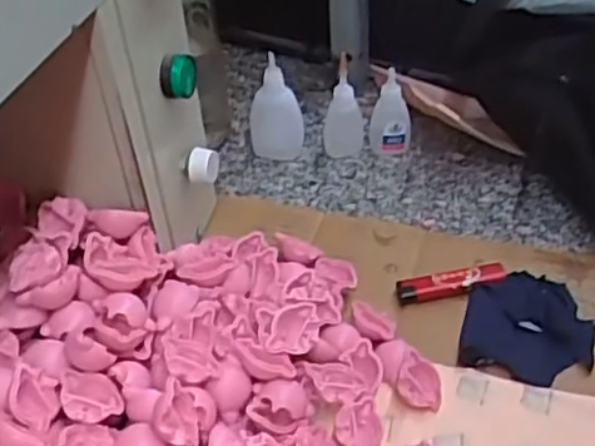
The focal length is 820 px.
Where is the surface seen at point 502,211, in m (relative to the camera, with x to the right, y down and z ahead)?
(0.159, -0.009, 0.625)

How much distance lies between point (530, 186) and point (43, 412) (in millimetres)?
403

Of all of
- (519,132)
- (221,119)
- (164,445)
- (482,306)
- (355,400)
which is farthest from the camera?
(221,119)

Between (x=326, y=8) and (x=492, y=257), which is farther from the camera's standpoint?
(x=326, y=8)

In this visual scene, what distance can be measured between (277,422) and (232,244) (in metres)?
0.155

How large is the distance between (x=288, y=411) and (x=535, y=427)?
144mm

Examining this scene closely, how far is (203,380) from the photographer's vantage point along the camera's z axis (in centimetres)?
45.2

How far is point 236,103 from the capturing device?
2.462 feet

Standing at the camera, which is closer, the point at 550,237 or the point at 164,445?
the point at 164,445

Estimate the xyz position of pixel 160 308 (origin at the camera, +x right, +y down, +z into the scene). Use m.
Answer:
(-0.080, 0.050, 0.485)

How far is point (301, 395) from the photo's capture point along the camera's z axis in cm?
46.8

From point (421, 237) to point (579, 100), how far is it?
5.97 inches

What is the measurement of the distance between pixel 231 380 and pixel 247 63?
423 millimetres

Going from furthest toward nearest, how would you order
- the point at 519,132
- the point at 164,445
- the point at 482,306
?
the point at 519,132 → the point at 482,306 → the point at 164,445

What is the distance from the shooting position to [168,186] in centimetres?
59.4

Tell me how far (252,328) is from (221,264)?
0.194ft

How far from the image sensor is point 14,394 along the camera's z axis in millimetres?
427

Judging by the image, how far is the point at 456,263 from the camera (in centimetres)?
57.2

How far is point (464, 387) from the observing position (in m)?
0.491

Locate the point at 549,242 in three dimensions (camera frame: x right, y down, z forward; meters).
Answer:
(0.186, 0.014, 0.597)

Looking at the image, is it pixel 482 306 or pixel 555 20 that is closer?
pixel 482 306

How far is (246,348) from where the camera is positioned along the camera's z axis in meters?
0.471

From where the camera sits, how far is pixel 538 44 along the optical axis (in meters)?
0.612
